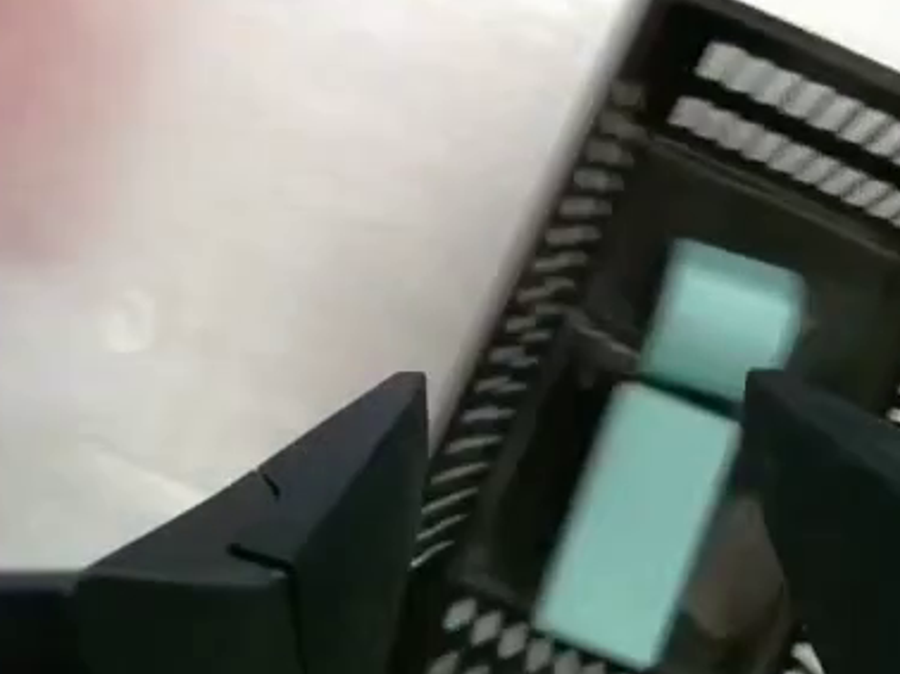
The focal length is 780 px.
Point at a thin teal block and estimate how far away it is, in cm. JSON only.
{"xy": [665, 448], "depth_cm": 17.7}
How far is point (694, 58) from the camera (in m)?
0.173
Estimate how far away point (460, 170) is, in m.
0.210
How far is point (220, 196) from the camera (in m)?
0.209
